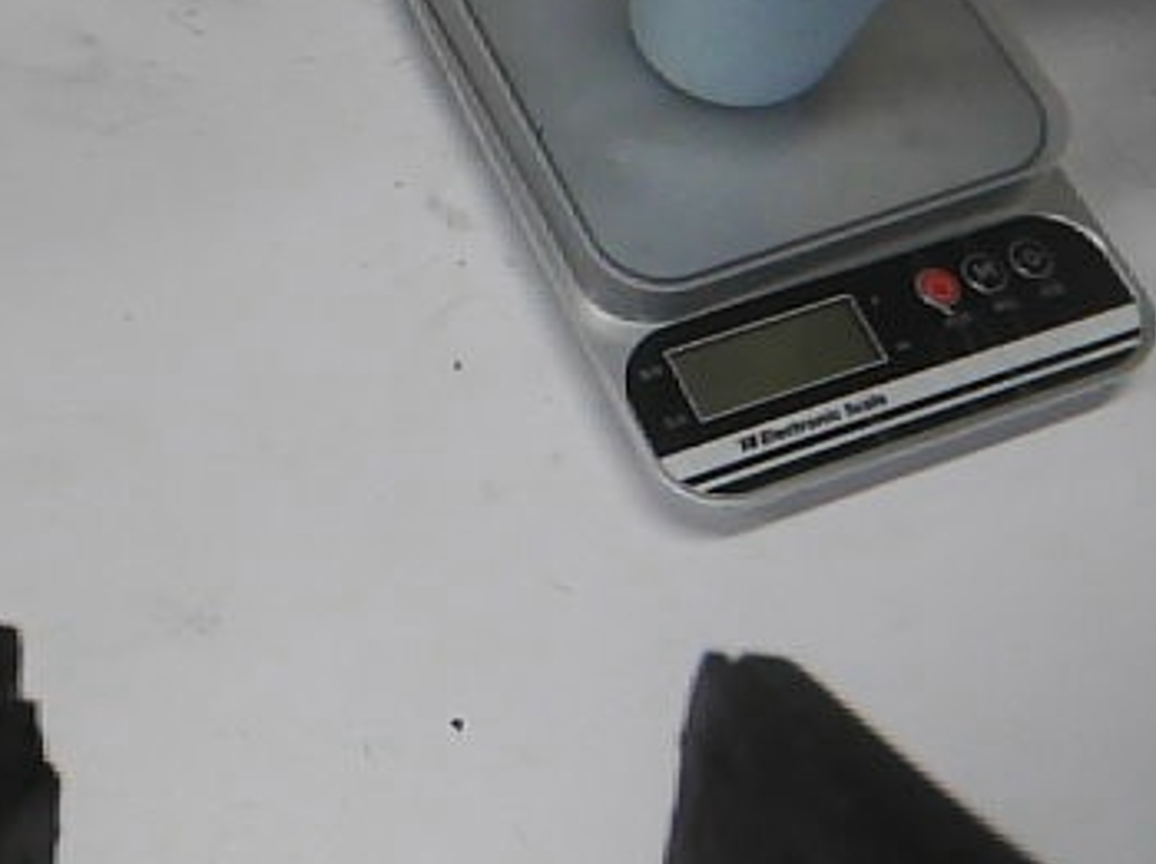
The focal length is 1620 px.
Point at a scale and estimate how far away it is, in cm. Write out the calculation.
Position in the image: (826, 289)
Edge pixels: (541, 255), (997, 27)
Span in pixels = sqrt((997 - 541)^2 + (255 - 27)^2) = 510 px
Actual span: about 14.4 cm
Distance from the camera = focal length * actual span / span in pixels = 1620 * 14.4 / 510 = 45.7 cm
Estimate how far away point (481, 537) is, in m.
0.404
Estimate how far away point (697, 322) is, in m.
0.413
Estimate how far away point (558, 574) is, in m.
0.401
